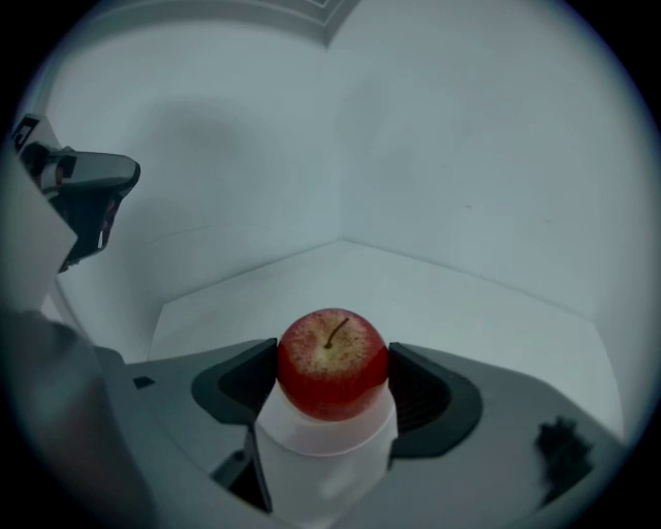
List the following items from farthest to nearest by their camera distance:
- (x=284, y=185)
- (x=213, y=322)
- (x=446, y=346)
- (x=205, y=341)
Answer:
(x=284, y=185) > (x=213, y=322) > (x=205, y=341) > (x=446, y=346)

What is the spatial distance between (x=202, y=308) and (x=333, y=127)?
66.4cm

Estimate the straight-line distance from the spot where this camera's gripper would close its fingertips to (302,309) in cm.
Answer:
16.8

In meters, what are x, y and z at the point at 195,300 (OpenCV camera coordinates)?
(-0.325, 0.088, 0.300)

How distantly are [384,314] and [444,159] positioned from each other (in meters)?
0.346

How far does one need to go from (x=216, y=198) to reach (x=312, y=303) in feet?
1.144

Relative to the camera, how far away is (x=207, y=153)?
27.3 cm

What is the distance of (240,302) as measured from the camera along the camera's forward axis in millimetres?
293

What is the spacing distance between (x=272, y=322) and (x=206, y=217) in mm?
314

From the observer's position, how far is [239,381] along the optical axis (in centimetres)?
4.9

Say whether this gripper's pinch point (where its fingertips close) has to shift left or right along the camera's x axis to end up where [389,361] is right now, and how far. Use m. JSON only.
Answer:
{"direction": "right", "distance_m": 0.039}

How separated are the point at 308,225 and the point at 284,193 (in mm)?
130

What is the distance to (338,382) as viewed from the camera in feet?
0.198

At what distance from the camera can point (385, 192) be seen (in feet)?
1.310

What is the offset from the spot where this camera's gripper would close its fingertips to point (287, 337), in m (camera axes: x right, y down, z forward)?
(-0.017, -0.012, -0.026)

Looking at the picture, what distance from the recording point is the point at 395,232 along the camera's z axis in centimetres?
41.8

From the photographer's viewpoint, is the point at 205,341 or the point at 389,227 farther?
the point at 389,227

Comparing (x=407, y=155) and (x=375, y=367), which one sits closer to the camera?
(x=375, y=367)

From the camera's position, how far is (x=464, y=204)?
259 mm

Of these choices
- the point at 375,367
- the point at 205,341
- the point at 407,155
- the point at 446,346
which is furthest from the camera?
the point at 407,155

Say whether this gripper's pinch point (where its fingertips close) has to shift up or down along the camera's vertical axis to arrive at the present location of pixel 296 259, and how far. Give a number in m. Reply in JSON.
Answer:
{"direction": "up", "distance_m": 0.064}

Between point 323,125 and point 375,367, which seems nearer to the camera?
point 375,367

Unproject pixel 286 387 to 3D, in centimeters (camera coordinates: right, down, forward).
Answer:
(-2.3, 6.5, 6.7)

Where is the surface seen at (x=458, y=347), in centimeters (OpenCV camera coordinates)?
(16.6, 11.1, 15.6)

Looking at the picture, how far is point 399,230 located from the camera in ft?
1.330

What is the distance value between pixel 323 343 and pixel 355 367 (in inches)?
0.76

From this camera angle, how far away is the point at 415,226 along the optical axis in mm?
365
